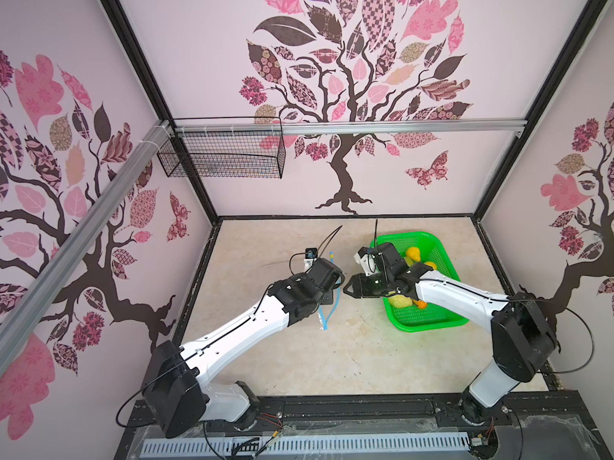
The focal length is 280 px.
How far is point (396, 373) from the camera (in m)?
0.829
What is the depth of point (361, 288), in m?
0.761
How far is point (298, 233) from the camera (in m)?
1.189
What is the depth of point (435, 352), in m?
0.871
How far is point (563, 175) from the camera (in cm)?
81.7
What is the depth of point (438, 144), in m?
1.025
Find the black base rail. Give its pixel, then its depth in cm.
(562, 431), 72.9 cm
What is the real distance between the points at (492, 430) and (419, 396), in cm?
19.3
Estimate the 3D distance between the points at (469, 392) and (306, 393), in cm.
43.2
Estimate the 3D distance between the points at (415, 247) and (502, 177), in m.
0.441
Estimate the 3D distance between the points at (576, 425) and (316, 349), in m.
0.729
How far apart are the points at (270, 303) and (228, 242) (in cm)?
72.2
